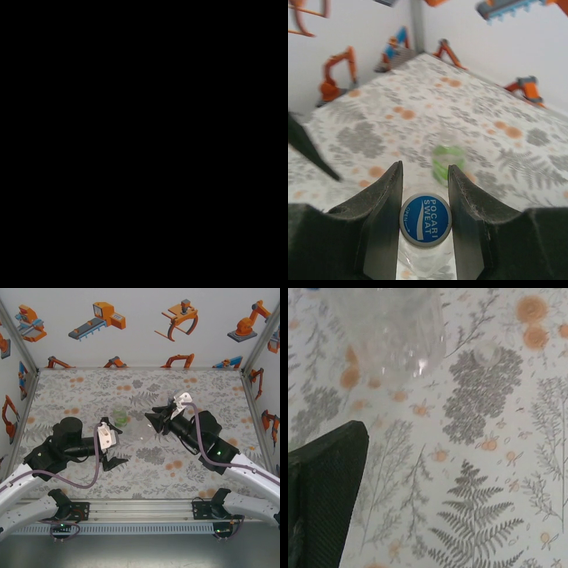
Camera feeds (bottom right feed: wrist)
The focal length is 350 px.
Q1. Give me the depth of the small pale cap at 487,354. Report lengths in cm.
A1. 43.7 centimeters.

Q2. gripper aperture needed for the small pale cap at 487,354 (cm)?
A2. 3.5 centimeters.

